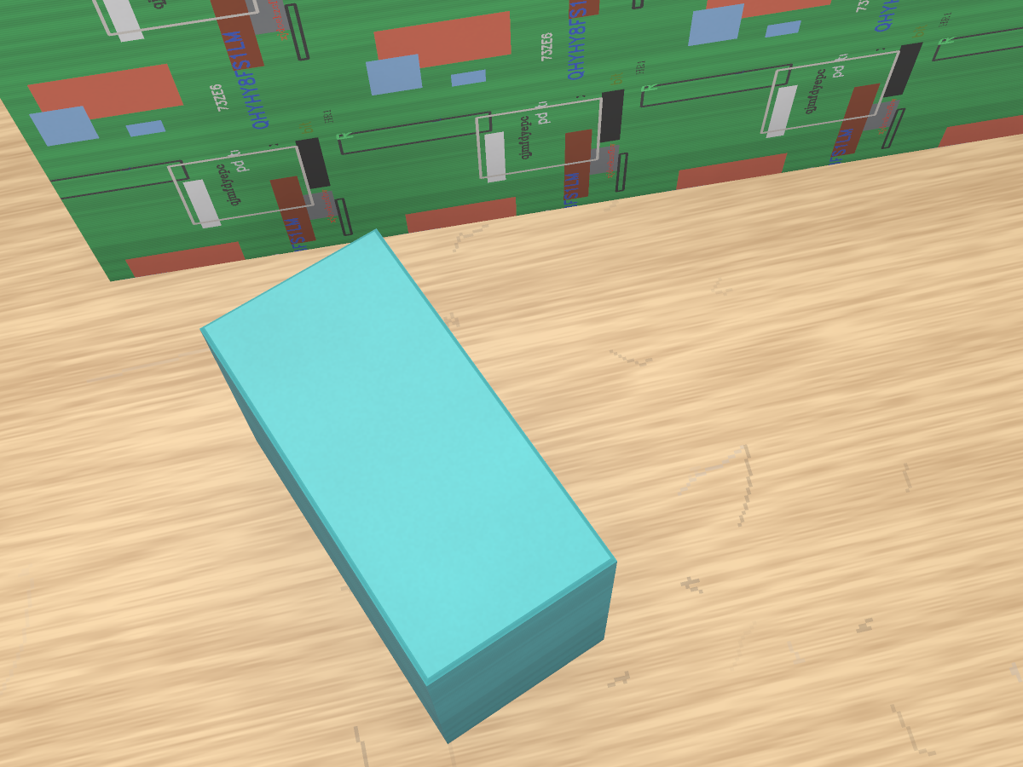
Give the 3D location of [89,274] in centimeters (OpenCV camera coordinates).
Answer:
(-9.4, -2.4, 30.2)

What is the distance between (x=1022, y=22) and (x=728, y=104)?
60 mm

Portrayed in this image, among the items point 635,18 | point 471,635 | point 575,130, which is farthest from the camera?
point 575,130

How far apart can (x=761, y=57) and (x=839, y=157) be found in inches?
1.89

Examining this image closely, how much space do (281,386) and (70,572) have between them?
76 millimetres

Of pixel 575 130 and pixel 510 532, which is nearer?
pixel 510 532

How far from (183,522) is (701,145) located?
0.444 ft

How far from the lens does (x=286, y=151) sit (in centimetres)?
26.8

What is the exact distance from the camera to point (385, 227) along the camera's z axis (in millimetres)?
299

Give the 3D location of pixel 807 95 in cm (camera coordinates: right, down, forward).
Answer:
(6.2, -6.0, 28.2)

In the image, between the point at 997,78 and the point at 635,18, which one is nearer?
the point at 635,18

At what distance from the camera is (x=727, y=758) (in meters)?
0.26

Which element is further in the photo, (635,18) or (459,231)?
(459,231)

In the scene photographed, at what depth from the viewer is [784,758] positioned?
255 mm

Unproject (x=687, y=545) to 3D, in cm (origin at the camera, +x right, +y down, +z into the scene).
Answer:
(3.6, 3.3, 27.3)

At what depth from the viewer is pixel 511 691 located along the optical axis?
0.25 metres

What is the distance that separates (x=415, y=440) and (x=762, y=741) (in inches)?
3.61

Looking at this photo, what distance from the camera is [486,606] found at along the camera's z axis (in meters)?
0.21

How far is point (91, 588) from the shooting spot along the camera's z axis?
0.890 feet

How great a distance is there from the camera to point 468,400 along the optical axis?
0.23 metres

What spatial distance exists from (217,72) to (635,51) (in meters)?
0.08

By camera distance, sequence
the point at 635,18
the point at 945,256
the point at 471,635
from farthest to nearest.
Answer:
the point at 945,256, the point at 635,18, the point at 471,635

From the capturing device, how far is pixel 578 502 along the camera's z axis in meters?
0.28
